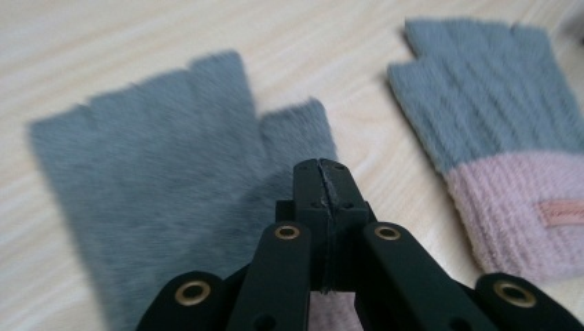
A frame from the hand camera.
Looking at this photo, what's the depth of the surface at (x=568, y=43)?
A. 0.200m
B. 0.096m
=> A
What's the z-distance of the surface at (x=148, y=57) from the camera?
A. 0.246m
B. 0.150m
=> B
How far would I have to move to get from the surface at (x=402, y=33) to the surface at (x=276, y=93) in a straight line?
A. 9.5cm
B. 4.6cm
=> A
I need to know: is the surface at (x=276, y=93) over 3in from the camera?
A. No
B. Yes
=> B
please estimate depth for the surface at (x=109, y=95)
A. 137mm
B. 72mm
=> A
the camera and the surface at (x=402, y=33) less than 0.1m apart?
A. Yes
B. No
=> B
